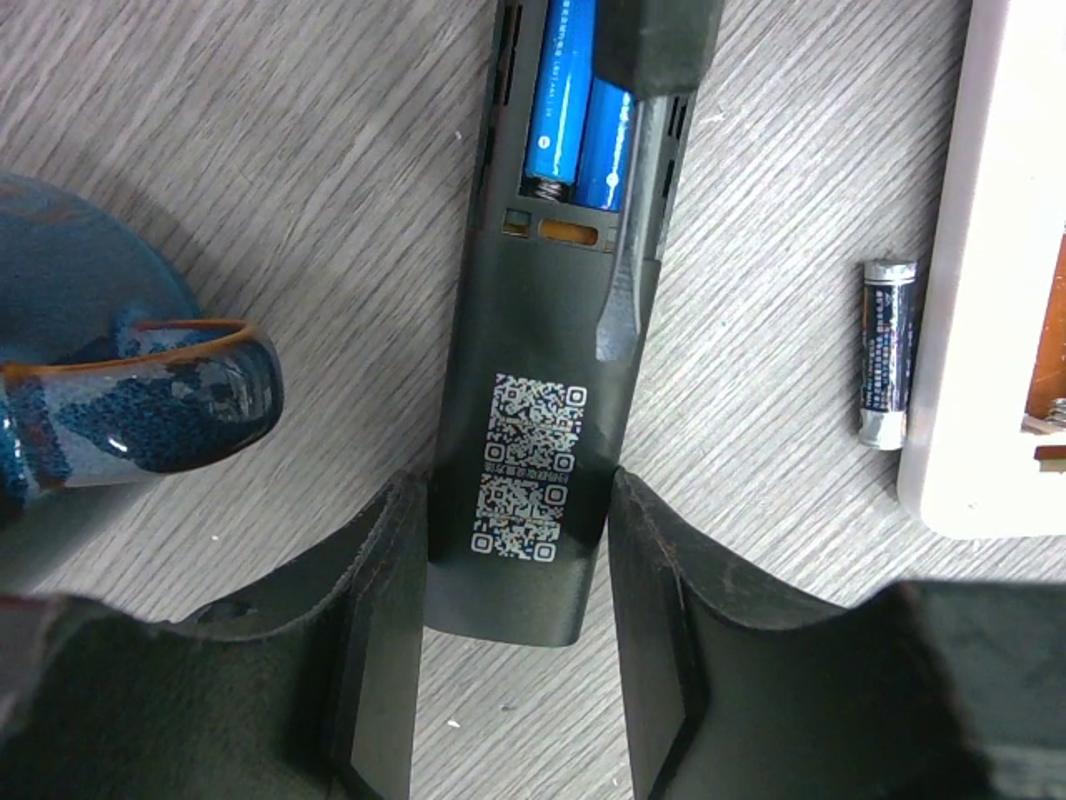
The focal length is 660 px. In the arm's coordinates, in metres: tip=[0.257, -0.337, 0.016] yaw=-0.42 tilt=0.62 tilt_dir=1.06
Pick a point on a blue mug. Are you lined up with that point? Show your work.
Blue mug: pixel (134, 400)
Spot straight below the gripper: (519, 483)
Error right in the picture ≈ -0.046 m
Error up in the picture ≈ 0.037 m
Picture right, in the arm's axes = (cos(yaw), sin(yaw)) = (cos(-0.42), sin(-0.42)) = (0.913, -0.408)
Picture up, in the arm's axes = (-sin(yaw), cos(yaw)) = (0.408, 0.913)
Move = error right * picture right + error up * picture up = -0.046 * (0.913, -0.408) + 0.037 * (0.408, 0.913) = (-0.027, 0.053) m
Goal = tip + move = (0.257, -0.337) + (-0.027, 0.053) = (0.230, -0.284) m
Length of the move = sqrt((-0.027)^2 + 0.053^2) = 0.059 m
Lined up (within 0.02 m)? 0.059 >= 0.02, so no
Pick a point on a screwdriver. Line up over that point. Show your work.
Screwdriver: pixel (623, 250)
Spot straight below the gripper: (519, 483)
Error right in the picture ≈ 0.019 m
Error up in the picture ≈ 0.052 m
Picture right, in the arm's axes = (cos(yaw), sin(yaw)) = (cos(-0.42), sin(-0.42)) = (0.913, -0.408)
Picture up, in the arm's axes = (-sin(yaw), cos(yaw)) = (0.408, 0.913)
Move = error right * picture right + error up * picture up = 0.019 * (0.913, -0.408) + 0.052 * (0.408, 0.913) = (0.039, 0.040) m
Goal = tip + move = (0.257, -0.337) + (0.039, 0.040) = (0.296, -0.297) m
Length of the move = sqrt(0.039^2 + 0.040^2) = 0.056 m
Lined up already (within 0.02 m)? 0.056 >= 0.02, so no
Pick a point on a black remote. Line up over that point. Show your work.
Black remote: pixel (528, 359)
Spot straight below the gripper: (519, 483)
Error right in the picture ≈ 0.001 m
Error up in the picture ≈ 0.031 m
Picture right, in the arm's axes = (cos(yaw), sin(yaw)) = (cos(-0.42), sin(-0.42)) = (0.913, -0.408)
Picture up, in the arm's axes = (-sin(yaw), cos(yaw)) = (0.408, 0.913)
Move = error right * picture right + error up * picture up = 0.001 * (0.913, -0.408) + 0.031 * (0.408, 0.913) = (0.014, 0.028) m
Goal = tip + move = (0.257, -0.337) + (0.014, 0.028) = (0.271, -0.309) m
Length of the move = sqrt(0.014^2 + 0.028^2) = 0.031 m
Lined up already (within 0.02 m)? 0.031 >= 0.02, so no
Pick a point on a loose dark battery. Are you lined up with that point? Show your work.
Loose dark battery: pixel (886, 349)
Spot straight below the gripper: (519, 483)
Error right in the picture ≈ 0.079 m
Error up in the picture ≈ 0.031 m
Picture right, in the arm's axes = (cos(yaw), sin(yaw)) = (cos(-0.42), sin(-0.42)) = (0.913, -0.408)
Picture up, in the arm's axes = (-sin(yaw), cos(yaw)) = (0.408, 0.913)
Move = error right * picture right + error up * picture up = 0.079 * (0.913, -0.408) + 0.031 * (0.408, 0.913) = (0.085, -0.004) m
Goal = tip + move = (0.257, -0.337) + (0.085, -0.004) = (0.342, -0.341) m
Length of the move = sqrt(0.085^2 + (-0.004)^2) = 0.085 m
Lined up (within 0.02 m)? 0.085 >= 0.02, so no
